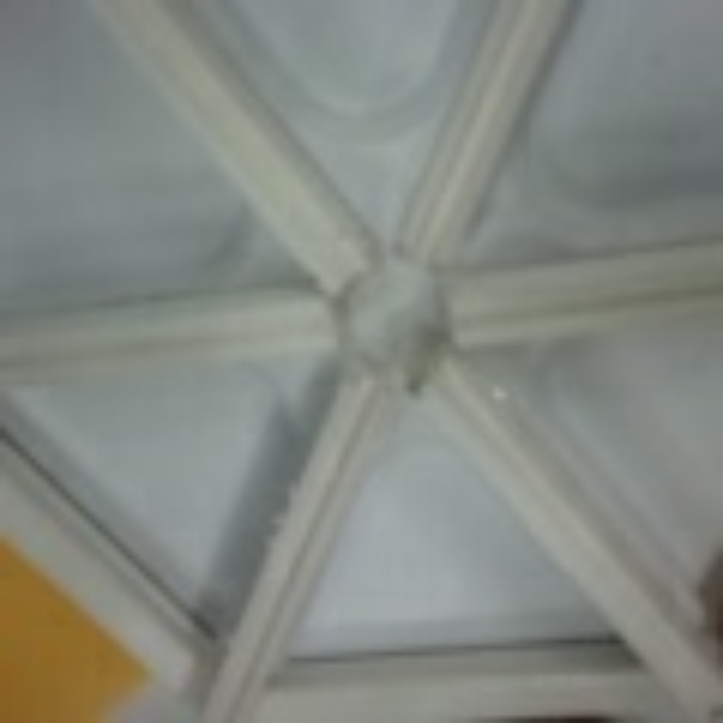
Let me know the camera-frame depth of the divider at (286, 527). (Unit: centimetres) 14.9 cm
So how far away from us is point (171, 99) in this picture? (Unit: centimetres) 12.5 cm
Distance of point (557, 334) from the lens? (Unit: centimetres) 13.3 cm
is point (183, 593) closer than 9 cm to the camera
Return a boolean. false
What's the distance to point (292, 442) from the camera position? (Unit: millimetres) 157 mm
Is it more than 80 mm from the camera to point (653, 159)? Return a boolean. true
